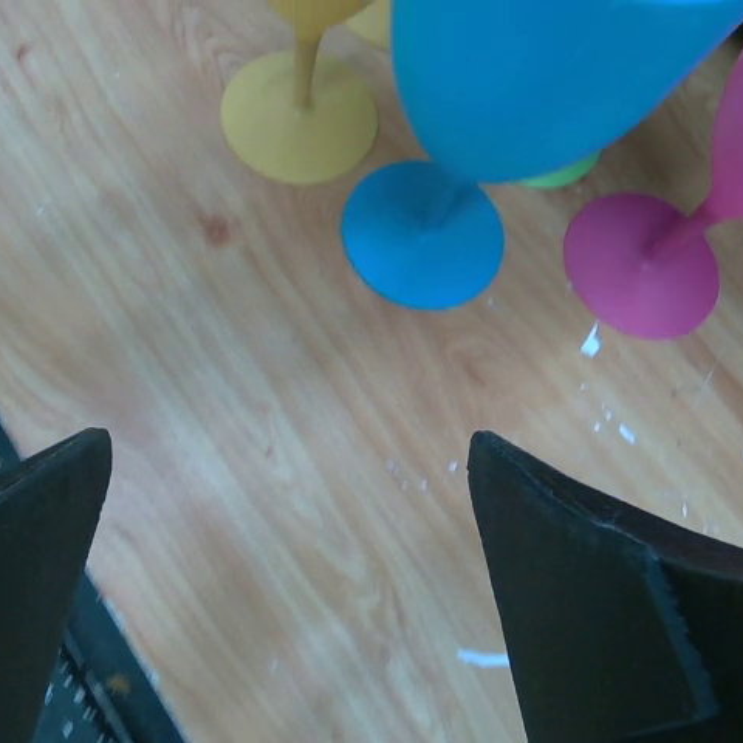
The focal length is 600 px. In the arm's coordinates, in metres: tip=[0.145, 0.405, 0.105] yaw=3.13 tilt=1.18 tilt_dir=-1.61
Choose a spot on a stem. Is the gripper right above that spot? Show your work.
Stem: at (305, 62)
Spot straight below the gripper: (276, 490)
Gap right in the image ~ 0.007 m
Gap up in the image ~ 0.169 m
Image right, in the arm's axes = (cos(yaw), sin(yaw)) = (cos(3.13), sin(3.13)) = (-1.000, 0.012)
Image up, in the arm's axes = (-sin(yaw), cos(yaw)) = (-0.012, -1.000)
Move = gap right * image right + gap up * image up = 0.007 * (-1.000, 0.012) + 0.169 * (-0.012, -1.000) = (-0.009, -0.169) m
Goal = tip + move = (0.145, 0.405) + (-0.009, -0.169) = (0.136, 0.236) m
Distance to move = sqrt((-0.009)**2 + (-0.169)**2) = 0.169 m
Lined up (within 0.02 m)? 0.169 >= 0.02, so no
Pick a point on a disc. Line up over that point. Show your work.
Disc: at (652, 297)
Spot straight below the gripper: (276, 490)
Gap right in the image ~ 0.170 m
Gap up in the image ~ 0.088 m
Image right, in the arm's axes = (cos(yaw), sin(yaw)) = (cos(3.13), sin(3.13)) = (-1.000, 0.012)
Image up, in the arm's axes = (-sin(yaw), cos(yaw)) = (-0.012, -1.000)
Move = gap right * image right + gap up * image up = 0.170 * (-1.000, 0.012) + 0.088 * (-0.012, -1.000) = (-0.171, -0.086) m
Goal = tip + move = (0.145, 0.405) + (-0.171, -0.086) = (-0.026, 0.319) m
Distance to move = sqrt((-0.171)**2 + (-0.086)**2) = 0.191 m
Lined up before the move (within 0.02 m)? 0.191 >= 0.02, so no
